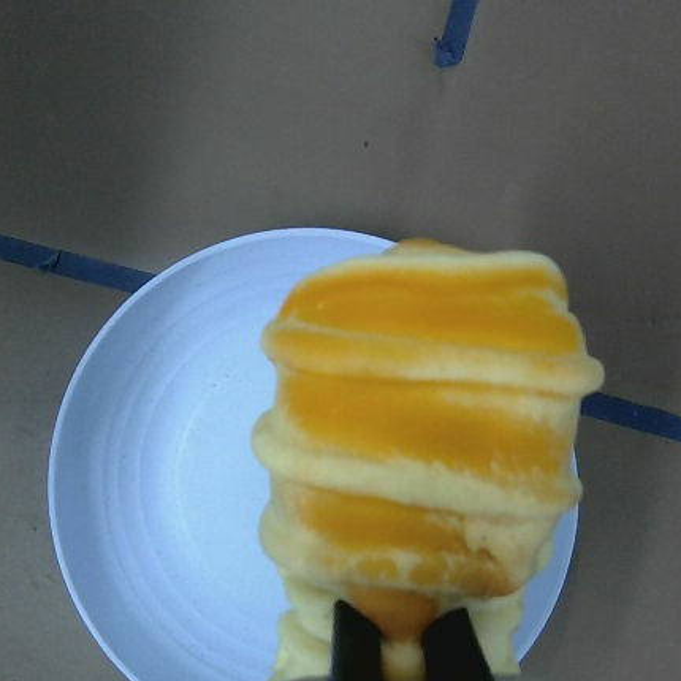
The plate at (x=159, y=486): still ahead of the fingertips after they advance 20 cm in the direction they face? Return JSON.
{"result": false}
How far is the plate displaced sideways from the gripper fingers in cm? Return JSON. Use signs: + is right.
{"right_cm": -8.8}
